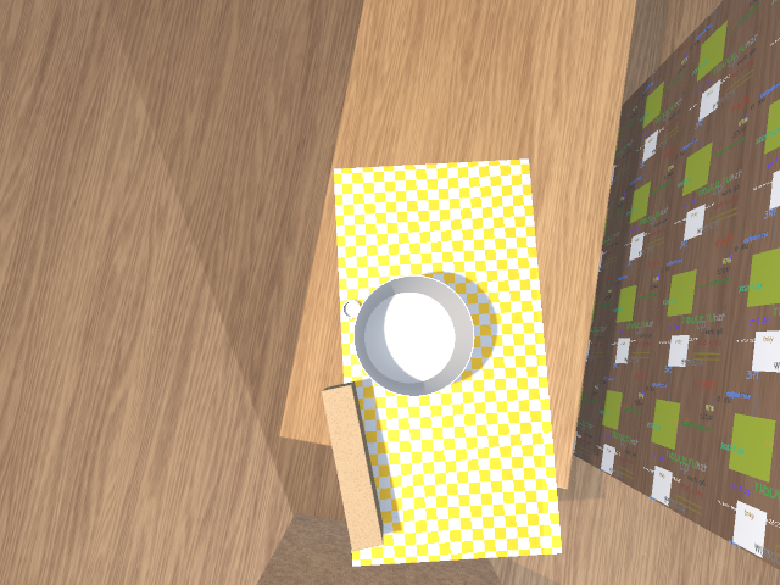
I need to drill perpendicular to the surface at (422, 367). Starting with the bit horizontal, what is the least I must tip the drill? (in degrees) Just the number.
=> 90
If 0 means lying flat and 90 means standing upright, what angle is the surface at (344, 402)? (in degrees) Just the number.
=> 0
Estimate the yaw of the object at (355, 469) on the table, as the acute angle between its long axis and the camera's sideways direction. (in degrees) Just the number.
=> 78
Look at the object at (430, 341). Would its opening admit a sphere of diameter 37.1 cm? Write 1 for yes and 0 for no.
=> 0
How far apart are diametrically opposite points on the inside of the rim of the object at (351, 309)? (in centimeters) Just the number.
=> 2.7
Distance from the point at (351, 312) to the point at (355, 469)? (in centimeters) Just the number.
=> 26.5
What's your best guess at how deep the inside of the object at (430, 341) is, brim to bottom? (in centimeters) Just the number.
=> 14.0
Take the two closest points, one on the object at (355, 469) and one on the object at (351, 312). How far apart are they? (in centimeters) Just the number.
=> 10.8
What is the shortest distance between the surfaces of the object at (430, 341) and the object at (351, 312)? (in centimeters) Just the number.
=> 1.4
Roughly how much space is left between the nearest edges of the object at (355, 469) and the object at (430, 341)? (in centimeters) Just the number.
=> 3.3
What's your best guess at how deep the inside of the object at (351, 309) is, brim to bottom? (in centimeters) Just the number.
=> 1.6
